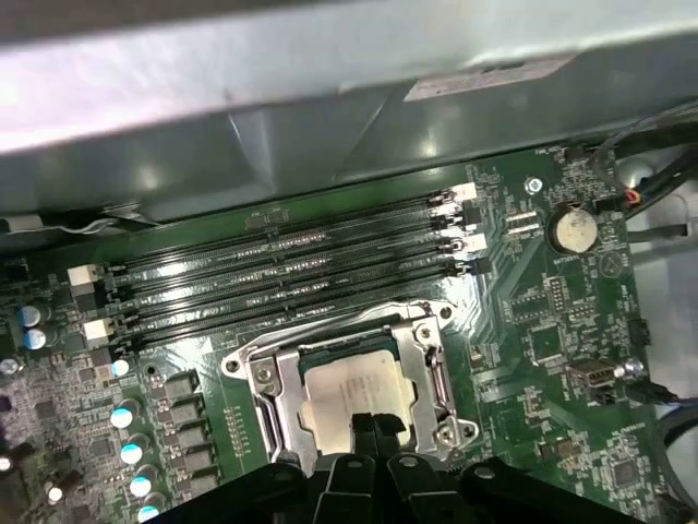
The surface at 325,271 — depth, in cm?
18.2 centimetres.

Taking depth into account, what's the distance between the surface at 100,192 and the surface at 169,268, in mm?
53 millimetres.

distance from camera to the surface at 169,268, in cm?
17.3 centimetres.

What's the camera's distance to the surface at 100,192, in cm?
12.4 centimetres.

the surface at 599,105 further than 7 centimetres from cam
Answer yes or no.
Yes.

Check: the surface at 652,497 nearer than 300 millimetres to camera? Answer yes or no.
Yes.

